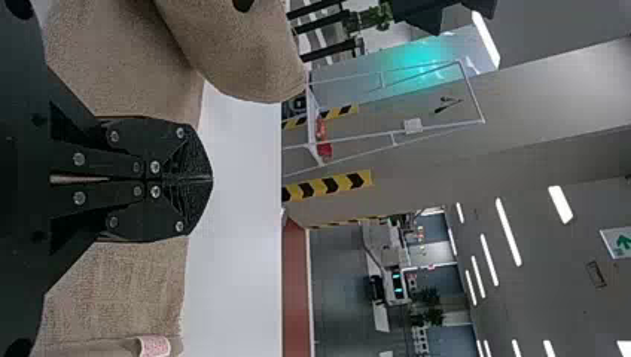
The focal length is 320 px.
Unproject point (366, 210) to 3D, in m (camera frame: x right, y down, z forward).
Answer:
(0.410, 0.294, 2.855)

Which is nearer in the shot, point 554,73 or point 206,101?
point 206,101

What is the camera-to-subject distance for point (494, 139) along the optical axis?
2.16 meters

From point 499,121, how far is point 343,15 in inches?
53.88

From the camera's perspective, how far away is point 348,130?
2.57 meters

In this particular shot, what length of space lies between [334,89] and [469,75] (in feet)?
3.53

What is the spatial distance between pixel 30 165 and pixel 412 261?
12937mm

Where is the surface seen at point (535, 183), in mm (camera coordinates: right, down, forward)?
(1722, 53, 2572)

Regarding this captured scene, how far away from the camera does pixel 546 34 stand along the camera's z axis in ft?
12.01

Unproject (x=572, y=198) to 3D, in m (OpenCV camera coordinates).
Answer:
(2.730, 0.233, 3.469)

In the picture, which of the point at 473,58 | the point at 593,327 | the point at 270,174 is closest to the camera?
the point at 270,174

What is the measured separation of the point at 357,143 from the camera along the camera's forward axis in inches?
97.32

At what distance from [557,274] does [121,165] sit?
5403 mm

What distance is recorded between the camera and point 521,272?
578.1 cm

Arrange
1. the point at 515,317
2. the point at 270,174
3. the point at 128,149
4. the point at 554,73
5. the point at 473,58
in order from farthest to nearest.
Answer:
1. the point at 515,317
2. the point at 473,58
3. the point at 554,73
4. the point at 270,174
5. the point at 128,149

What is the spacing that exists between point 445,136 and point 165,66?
2.23m

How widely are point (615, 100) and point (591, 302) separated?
263.3 centimetres

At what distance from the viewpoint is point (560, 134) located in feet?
6.68

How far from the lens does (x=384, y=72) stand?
8.554ft

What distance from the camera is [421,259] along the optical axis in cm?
1199.4

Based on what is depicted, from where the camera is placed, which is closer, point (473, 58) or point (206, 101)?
point (206, 101)

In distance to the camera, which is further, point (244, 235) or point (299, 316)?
point (299, 316)

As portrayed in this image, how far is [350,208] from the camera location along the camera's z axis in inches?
109.76
